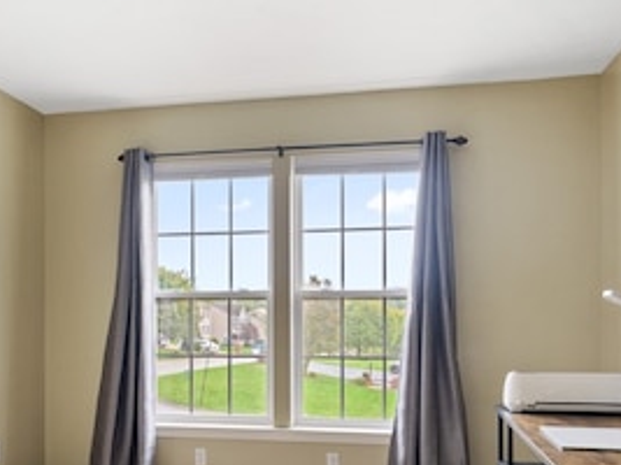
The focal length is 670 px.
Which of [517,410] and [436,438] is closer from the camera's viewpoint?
[517,410]

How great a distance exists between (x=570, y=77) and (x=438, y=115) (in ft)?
2.38

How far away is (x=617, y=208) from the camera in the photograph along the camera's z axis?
3.63m

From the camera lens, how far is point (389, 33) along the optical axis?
129 inches

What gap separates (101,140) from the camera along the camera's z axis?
168 inches

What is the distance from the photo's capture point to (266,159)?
163 inches

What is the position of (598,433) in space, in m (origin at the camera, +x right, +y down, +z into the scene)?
(0.94, 0.67, 2.24)

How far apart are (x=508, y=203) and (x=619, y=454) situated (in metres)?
2.17

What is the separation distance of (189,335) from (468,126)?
6.81 feet

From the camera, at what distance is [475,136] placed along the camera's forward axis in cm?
399

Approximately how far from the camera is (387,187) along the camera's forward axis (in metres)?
4.12

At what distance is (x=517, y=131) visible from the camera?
13.0 feet

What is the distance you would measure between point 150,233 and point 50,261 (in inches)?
29.4

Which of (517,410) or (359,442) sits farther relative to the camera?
(359,442)

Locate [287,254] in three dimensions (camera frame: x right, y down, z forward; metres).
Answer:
(-0.15, 0.15, 4.07)

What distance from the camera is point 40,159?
14.0 feet

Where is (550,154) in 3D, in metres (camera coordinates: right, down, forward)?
(1.31, -0.41, 3.94)

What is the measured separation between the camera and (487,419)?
378cm

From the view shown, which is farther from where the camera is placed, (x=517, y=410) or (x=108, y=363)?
(x=108, y=363)

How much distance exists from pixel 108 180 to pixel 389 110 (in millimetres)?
1783

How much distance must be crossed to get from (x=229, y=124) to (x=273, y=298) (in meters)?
1.10
